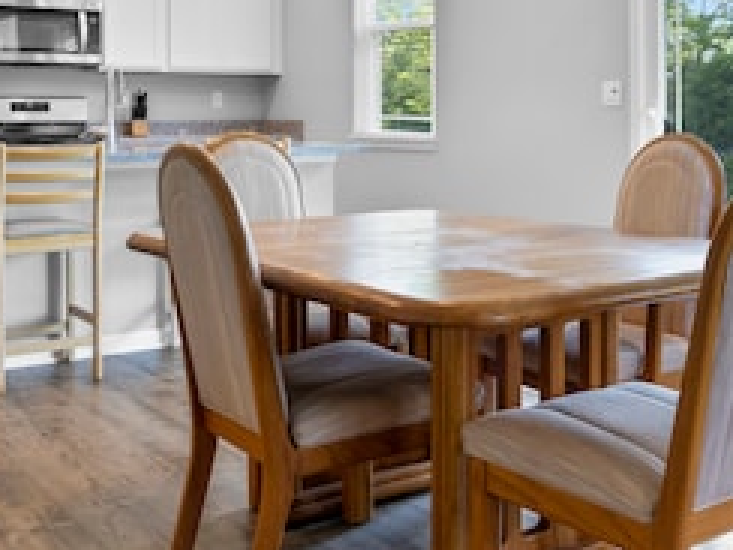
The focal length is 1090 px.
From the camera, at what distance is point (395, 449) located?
2176mm

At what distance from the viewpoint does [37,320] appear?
4.49 metres

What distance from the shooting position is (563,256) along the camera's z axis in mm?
2339

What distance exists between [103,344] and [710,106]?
2.70 metres

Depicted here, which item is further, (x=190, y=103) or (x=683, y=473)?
(x=190, y=103)

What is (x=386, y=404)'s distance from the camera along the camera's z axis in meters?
2.15

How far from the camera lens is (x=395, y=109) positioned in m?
6.24

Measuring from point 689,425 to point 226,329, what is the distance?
882mm

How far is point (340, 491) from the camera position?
2780 millimetres

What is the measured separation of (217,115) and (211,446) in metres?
5.28

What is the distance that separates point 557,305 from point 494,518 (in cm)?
41

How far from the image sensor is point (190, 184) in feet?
6.71

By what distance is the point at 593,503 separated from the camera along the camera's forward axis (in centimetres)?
176

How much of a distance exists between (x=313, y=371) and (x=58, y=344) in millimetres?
2160

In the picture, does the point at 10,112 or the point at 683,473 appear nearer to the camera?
the point at 683,473

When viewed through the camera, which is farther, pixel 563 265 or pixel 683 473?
pixel 563 265

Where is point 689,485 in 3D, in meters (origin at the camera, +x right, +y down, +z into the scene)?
(0.48, 0.31, 1.61)

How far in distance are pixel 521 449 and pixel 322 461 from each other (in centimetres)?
40

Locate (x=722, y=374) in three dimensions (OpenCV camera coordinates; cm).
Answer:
(52, 14, 158)

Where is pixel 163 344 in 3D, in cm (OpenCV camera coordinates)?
(-86, 29, 475)

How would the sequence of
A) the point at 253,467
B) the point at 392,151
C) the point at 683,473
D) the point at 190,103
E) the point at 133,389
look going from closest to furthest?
1. the point at 683,473
2. the point at 253,467
3. the point at 133,389
4. the point at 392,151
5. the point at 190,103

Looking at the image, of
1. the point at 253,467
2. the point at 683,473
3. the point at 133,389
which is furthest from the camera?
the point at 133,389

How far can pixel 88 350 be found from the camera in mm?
4653
